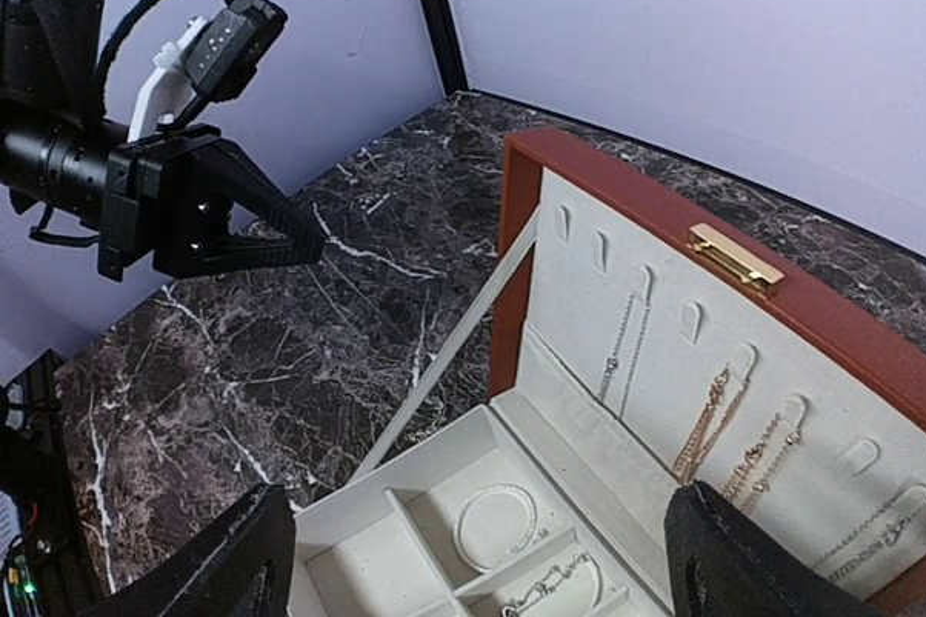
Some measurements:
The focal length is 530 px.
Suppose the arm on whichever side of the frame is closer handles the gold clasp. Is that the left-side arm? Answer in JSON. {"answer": "no"}
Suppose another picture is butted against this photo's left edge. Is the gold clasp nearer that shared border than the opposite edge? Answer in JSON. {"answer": "no"}
